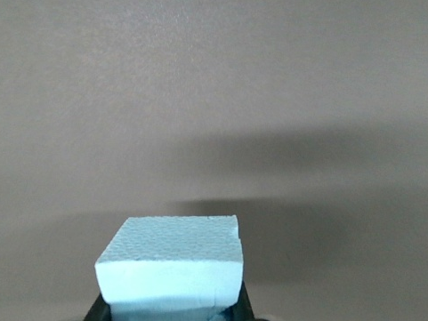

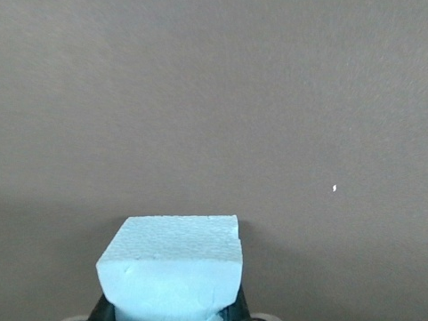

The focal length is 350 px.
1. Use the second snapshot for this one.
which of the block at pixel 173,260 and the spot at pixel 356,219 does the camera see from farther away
the spot at pixel 356,219
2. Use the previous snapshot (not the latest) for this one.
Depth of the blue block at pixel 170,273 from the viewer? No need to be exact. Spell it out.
five inches
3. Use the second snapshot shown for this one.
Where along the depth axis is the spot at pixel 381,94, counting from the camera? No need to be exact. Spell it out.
eight inches
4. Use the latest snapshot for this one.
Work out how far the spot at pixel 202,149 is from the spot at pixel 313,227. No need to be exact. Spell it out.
three inches
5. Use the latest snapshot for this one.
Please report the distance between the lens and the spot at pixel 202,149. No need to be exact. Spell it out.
eight inches
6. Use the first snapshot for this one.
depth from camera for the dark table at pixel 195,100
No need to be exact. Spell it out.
ten inches
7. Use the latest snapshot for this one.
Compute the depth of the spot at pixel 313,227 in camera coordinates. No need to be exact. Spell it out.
eight inches
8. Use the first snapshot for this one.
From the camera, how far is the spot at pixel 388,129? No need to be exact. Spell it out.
ten inches
